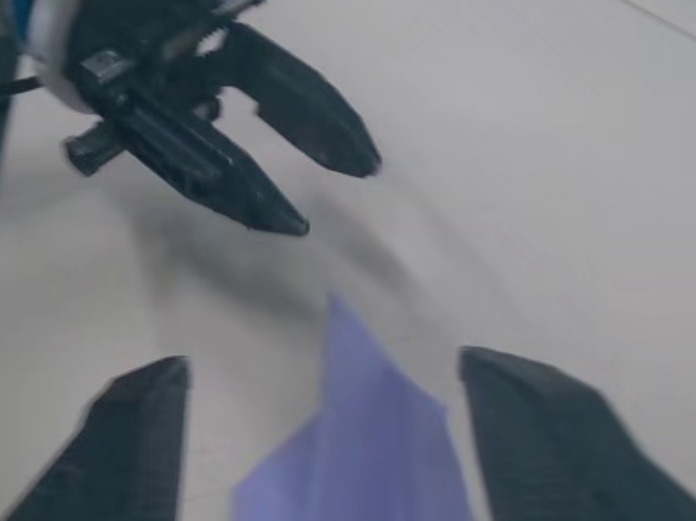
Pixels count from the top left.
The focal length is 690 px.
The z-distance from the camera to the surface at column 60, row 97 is 23.4 cm.
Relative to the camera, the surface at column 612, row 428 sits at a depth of 7.4 cm.
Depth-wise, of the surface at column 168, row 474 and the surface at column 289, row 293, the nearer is the surface at column 168, row 474.
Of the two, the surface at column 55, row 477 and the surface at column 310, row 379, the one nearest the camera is the surface at column 55, row 477.
